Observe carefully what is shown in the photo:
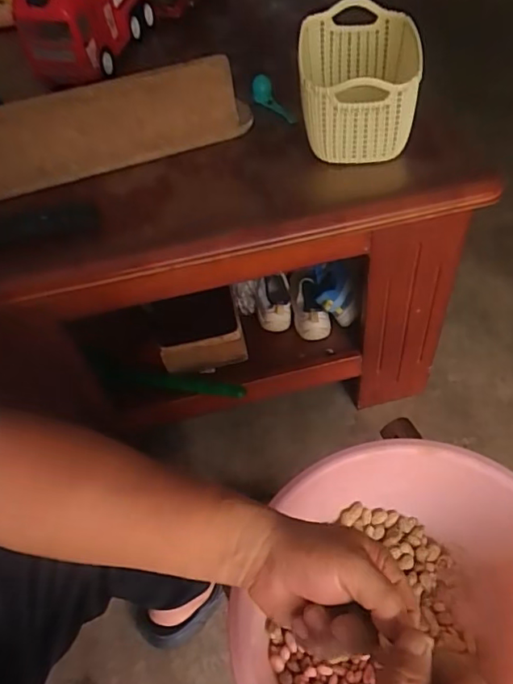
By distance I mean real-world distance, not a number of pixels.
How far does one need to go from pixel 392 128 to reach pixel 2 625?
0.630m

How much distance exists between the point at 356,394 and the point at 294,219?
457 millimetres

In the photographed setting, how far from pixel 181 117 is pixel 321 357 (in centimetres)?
38.9

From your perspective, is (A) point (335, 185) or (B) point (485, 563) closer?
(B) point (485, 563)

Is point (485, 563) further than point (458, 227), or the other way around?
point (458, 227)

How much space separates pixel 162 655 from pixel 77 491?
1.742 feet

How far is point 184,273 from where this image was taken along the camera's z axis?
2.067ft

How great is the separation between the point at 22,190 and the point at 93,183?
0.271 feet

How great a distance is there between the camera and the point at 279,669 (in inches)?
16.98

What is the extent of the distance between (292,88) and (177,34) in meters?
0.222

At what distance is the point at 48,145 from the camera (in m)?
0.669

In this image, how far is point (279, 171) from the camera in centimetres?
68.7

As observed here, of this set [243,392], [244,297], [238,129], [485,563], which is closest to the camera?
[485,563]

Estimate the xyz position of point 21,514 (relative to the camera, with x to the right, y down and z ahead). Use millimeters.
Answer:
(-159, 119, 365)

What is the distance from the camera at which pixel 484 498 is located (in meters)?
0.464

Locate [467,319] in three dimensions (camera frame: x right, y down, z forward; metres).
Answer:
(0.436, -0.047, 1.054)

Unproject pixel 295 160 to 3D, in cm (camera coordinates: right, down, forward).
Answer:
(5.3, -22.4, 69.3)

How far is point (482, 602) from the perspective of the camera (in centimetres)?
48.5

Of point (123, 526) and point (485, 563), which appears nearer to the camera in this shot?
point (123, 526)

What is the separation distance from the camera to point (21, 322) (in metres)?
0.640

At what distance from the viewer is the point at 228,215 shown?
0.656 meters

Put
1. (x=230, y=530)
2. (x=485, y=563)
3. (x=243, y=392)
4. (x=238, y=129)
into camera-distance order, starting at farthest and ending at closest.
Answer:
(x=243, y=392)
(x=238, y=129)
(x=485, y=563)
(x=230, y=530)

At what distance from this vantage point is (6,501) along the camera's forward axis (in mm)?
364
